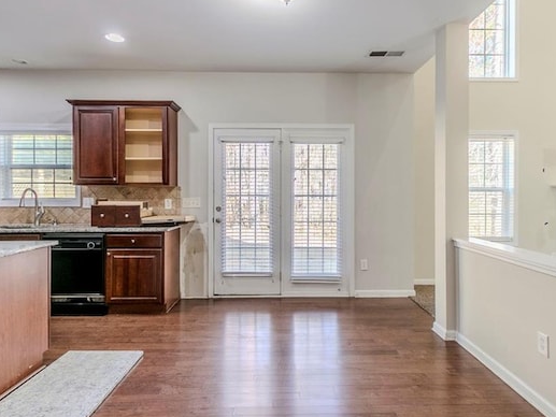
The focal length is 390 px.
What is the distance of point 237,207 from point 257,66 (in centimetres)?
165

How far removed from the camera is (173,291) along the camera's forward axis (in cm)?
447

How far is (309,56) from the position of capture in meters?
4.01

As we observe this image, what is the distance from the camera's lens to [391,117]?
4.57m

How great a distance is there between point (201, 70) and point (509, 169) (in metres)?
4.22

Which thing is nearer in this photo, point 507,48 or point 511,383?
point 511,383

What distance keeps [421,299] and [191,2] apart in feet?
12.5

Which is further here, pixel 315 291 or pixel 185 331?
pixel 315 291

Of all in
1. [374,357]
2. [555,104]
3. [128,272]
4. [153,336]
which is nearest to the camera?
[374,357]

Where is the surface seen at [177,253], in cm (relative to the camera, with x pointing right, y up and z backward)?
(-117, -52, -463)

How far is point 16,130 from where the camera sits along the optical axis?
4.69 m

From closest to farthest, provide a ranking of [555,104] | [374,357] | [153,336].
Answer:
[374,357] < [153,336] < [555,104]

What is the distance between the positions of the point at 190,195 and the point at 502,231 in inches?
165

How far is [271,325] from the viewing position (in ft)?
12.1

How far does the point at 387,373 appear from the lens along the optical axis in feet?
8.63

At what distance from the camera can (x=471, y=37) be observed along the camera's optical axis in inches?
208

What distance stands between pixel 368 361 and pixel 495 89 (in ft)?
13.7

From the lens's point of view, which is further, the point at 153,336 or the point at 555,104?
the point at 555,104

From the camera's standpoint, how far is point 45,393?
247 cm

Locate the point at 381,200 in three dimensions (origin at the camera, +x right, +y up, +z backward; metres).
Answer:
(1.26, 0.10, -4.61)

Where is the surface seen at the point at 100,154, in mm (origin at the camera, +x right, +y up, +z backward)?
(-1923, 594, -4328)

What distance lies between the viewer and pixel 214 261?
4.69 meters

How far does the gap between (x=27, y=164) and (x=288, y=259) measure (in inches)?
128
